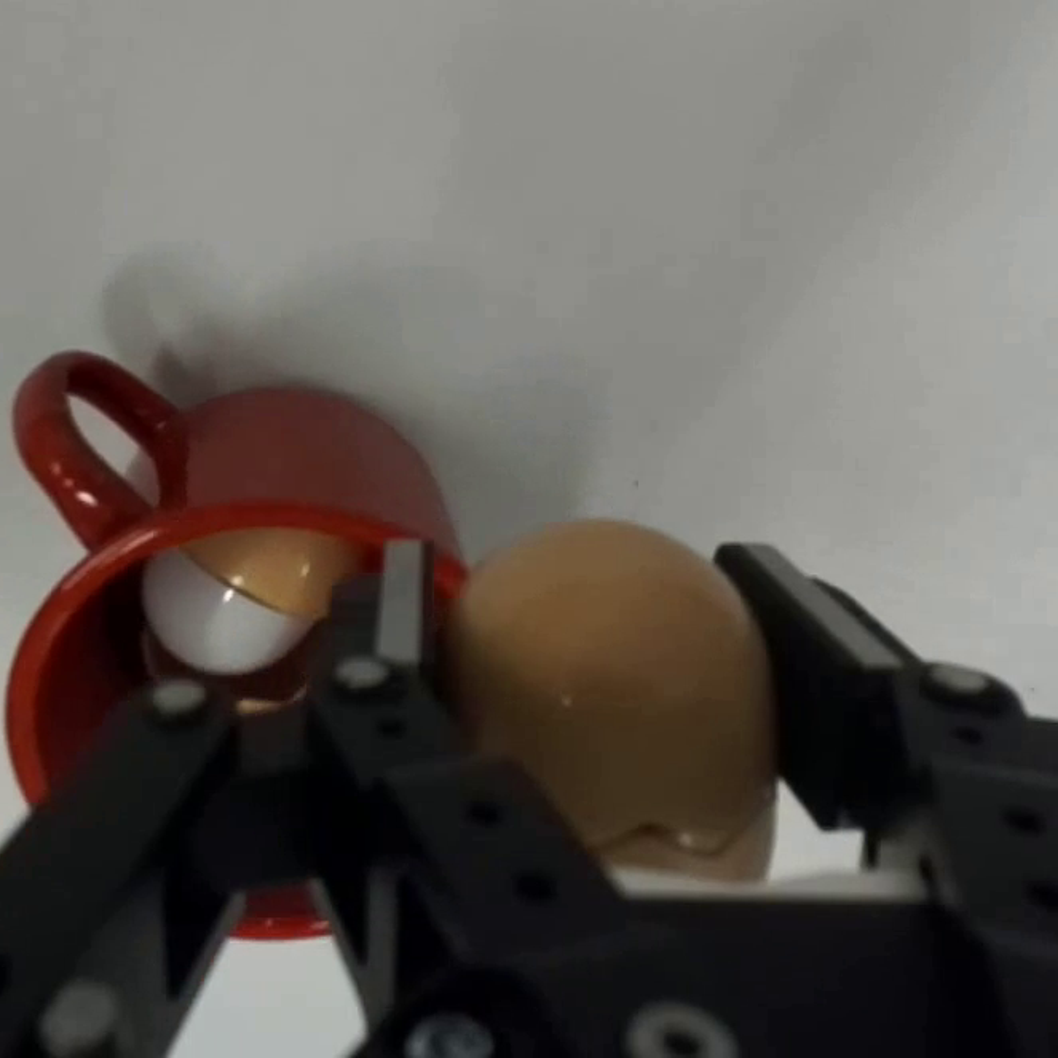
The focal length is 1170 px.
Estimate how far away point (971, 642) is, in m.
0.312
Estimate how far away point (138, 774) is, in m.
0.107
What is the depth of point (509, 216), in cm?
25.7
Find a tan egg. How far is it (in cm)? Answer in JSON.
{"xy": [602, 637], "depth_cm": 14.5}
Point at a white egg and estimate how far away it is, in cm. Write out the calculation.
Pixel: (219, 629)
Edge pixels: (143, 586), (278, 658)
Apparent span = sqrt((278 - 143)**2 + (658 - 586)**2) = 153 px
Actual span ~ 3.2 cm
Depth = focal length * actual span / apparent span = 1170 * 3.2 / 153 = 24.5 cm
